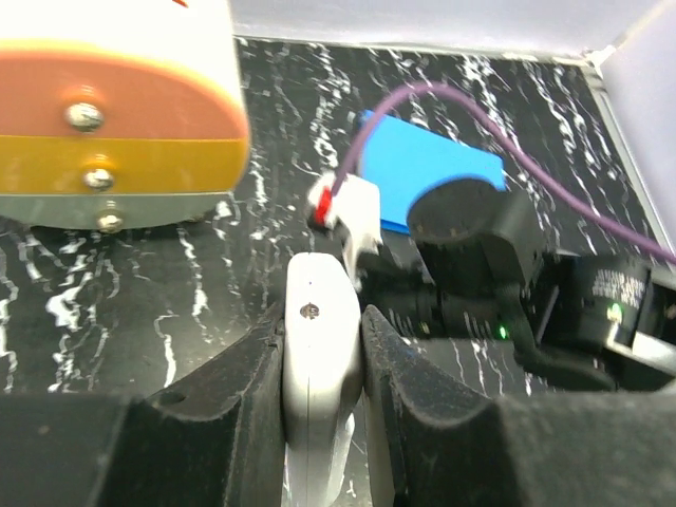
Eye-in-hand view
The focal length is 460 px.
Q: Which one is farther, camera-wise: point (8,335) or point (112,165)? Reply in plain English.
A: The more distant is point (8,335).
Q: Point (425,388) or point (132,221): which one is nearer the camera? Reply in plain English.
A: Point (425,388) is nearer.
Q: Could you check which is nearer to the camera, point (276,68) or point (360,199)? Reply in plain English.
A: Point (360,199) is closest.
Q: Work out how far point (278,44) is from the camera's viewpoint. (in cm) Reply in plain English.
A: It's 63.1 cm away.
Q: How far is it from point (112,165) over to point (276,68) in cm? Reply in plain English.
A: It's about 33.5 cm.
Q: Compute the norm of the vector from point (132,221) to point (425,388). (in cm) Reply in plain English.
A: It comes to 41.9 cm.
